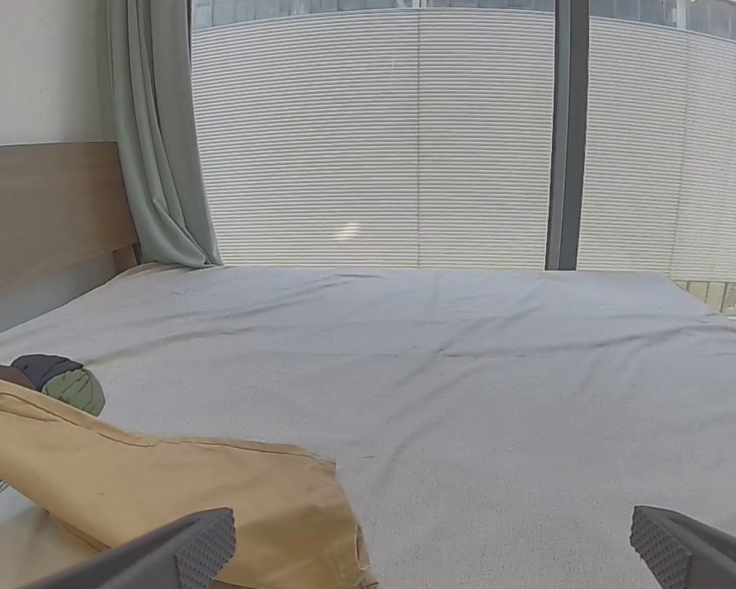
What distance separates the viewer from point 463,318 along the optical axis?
38.59 inches

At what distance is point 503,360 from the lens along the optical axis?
29.90 inches

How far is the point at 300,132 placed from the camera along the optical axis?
1.505 m

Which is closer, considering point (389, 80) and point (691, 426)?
point (691, 426)

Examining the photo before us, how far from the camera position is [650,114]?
1204 millimetres

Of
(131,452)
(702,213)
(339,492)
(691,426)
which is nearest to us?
(339,492)

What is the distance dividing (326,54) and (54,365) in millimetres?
1283

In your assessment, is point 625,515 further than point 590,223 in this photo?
No

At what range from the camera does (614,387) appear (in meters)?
0.633

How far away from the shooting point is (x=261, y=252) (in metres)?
1.646

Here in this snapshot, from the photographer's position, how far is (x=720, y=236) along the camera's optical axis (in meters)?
1.255

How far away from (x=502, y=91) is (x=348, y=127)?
22.18 inches

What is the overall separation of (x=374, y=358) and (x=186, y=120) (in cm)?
114.7

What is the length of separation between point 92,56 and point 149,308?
3.431 feet

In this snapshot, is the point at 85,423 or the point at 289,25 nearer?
the point at 85,423

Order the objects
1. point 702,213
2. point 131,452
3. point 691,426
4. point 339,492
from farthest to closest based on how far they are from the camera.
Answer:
point 702,213
point 691,426
point 131,452
point 339,492

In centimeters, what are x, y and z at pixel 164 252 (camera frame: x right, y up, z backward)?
(-74.2, 15.3, -149.7)

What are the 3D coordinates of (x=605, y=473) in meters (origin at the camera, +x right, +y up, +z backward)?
(0.284, -0.220, -0.444)

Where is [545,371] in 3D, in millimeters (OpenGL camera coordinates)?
(312, -137, -705)

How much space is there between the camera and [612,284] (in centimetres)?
118.6

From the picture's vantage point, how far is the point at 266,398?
2.238ft

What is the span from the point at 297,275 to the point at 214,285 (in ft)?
0.858

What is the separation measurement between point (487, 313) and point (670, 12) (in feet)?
4.220
